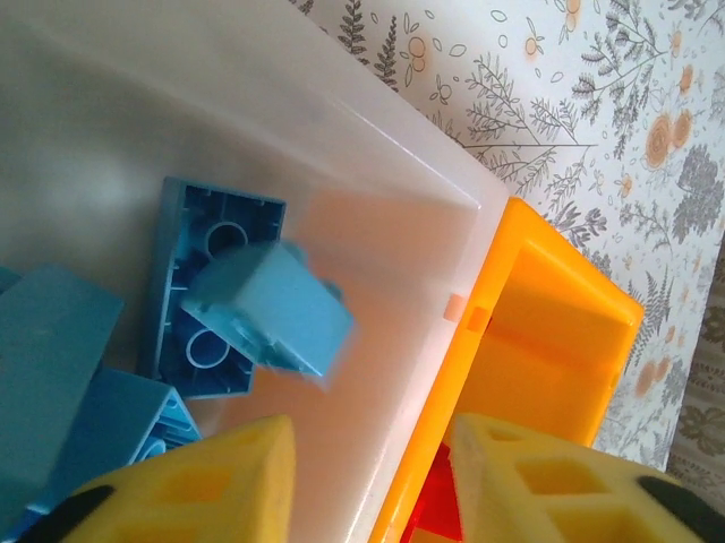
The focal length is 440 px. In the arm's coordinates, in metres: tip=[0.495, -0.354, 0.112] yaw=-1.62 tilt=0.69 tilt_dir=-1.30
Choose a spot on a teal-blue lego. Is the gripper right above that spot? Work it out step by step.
Teal-blue lego: at (257, 296)
Spot straight below the gripper: (228, 324)
Offset right in the image ≈ -0.010 m (measured parallel to the ground, though from here the point appears right of the landing spot)
Offset up in the image ≈ 0.026 m
Image right, in the arm's axes = (cos(yaw), sin(yaw)) = (cos(-1.62), sin(-1.62)) = (-0.049, -0.999)
Image up, in the arm's axes = (-sin(yaw), cos(yaw)) = (0.999, -0.049)
Move = offset right × image right + offset up × image up = -0.010 × (-0.049, -0.999) + 0.026 × (0.999, -0.049) = (0.026, 0.009) m
Goal = tip + move = (0.495, -0.354) + (0.026, 0.009) = (0.521, -0.345) m
Distance to move = √(0.026² + 0.009²) = 0.028 m
Lined up (within 0.02 m)? 0.028 ≥ 0.02, so no
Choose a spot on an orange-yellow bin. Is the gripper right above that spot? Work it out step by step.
Orange-yellow bin: at (545, 367)
Spot straight below the gripper: (228, 324)
Offset right in the image ≈ 0.126 m
Offset up in the image ≈ -0.039 m
Image right, in the arm's axes = (cos(yaw), sin(yaw)) = (cos(-1.62), sin(-1.62)) = (-0.049, -0.999)
Image up, in the arm's axes = (-sin(yaw), cos(yaw)) = (0.999, -0.049)
Move = offset right × image right + offset up × image up = 0.126 × (-0.049, -0.999) + (-0.039) × (0.999, -0.049) = (-0.045, -0.124) m
Goal = tip + move = (0.495, -0.354) + (-0.045, -0.124) = (0.450, -0.478) m
Distance to move = √((-0.045)² + (-0.124)²) = 0.132 m
Lined up (within 0.02 m)? 0.132 ≥ 0.02, so no
